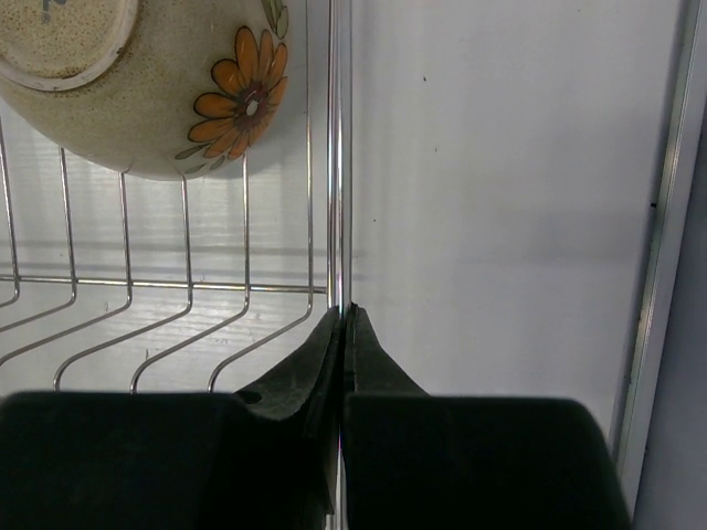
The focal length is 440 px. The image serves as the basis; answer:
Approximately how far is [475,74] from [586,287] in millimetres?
122

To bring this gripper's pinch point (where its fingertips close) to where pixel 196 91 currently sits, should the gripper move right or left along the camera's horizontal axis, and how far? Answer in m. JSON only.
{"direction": "left", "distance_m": 0.052}

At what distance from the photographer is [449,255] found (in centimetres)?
22.5

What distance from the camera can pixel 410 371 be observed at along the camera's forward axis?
0.242 m

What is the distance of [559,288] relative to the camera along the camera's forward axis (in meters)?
0.225

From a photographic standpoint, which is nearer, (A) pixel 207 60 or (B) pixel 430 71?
(A) pixel 207 60

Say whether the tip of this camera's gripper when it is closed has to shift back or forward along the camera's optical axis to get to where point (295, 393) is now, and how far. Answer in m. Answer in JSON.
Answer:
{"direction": "back", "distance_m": 0.073}

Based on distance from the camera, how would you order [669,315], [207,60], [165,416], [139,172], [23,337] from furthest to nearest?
[23,337] > [669,315] > [139,172] > [207,60] > [165,416]

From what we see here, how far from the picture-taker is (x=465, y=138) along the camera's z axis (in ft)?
0.694

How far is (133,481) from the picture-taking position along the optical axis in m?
0.030

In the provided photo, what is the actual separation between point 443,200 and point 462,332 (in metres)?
0.072

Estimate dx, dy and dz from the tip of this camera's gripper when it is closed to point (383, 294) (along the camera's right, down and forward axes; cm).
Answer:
(1.7, -0.2, 8.3)

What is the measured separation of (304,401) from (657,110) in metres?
0.222

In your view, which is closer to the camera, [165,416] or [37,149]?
[165,416]

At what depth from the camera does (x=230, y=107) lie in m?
0.161

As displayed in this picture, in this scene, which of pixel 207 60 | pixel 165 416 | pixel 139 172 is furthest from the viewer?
pixel 139 172

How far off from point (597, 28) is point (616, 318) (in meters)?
0.143

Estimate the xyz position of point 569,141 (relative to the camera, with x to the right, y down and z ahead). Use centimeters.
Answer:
(10.0, -5.9, 20.9)

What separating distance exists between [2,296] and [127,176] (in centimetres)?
11.0

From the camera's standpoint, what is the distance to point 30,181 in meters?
0.233

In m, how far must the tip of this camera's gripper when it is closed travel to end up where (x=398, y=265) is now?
0.085

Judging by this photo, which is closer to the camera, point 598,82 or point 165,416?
point 165,416

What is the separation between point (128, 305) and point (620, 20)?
0.289m

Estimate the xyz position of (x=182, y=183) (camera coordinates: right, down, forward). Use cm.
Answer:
(-9.4, -4.1, 22.7)

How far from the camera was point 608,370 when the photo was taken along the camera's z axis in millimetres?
235

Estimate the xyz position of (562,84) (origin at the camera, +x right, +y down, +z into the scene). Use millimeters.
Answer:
(95, -84, 203)

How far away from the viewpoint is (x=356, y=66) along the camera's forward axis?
20.8cm
